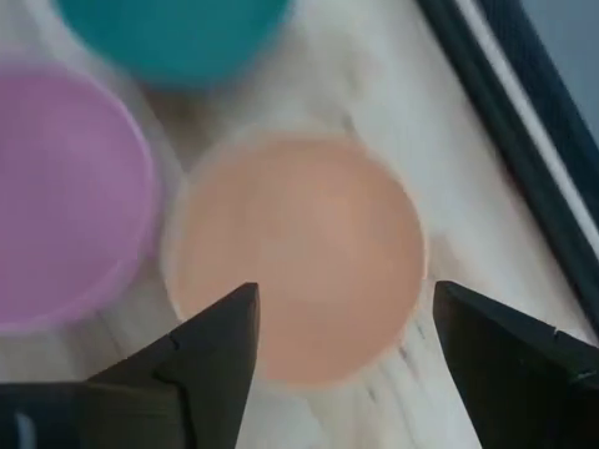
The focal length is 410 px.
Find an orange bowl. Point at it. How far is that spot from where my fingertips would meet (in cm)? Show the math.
Where the fingertips would meet: at (347, 295), depth ≈ 10.9 cm
Orange bowl: at (296, 255), depth ≈ 30.7 cm
Ahead = object depth - fingertip depth = 30.7 - 10.9 = 19.8 cm
Right of the fingertips ≈ -2.0 cm
Down from the fingertips ≈ 0.3 cm
Distance = √(ahead² + right² + down²) = √(19.8² + (-2.0)² + 0.3²) = 19.9 cm
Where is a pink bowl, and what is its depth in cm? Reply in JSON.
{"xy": [20, 193], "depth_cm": 27.9}
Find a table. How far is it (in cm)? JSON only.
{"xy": [432, 149], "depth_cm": 32.4}
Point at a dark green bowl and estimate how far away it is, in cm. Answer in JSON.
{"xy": [177, 30], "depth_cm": 30.6}
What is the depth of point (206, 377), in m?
0.067
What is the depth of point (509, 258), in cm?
32.3
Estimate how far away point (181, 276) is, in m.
0.228
